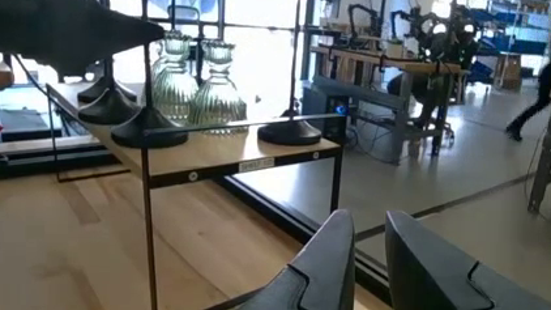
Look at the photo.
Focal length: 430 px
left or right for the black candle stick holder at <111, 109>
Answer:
Left
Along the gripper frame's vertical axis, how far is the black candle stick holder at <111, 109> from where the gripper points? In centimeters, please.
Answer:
Down by 5.0 cm
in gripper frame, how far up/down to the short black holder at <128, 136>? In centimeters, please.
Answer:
Down by 5.8 cm
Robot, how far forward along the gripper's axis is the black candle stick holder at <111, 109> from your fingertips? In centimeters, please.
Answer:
33.9 cm
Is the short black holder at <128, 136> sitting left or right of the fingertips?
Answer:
Left
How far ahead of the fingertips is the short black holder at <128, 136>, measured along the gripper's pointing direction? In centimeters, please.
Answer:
27.1 cm
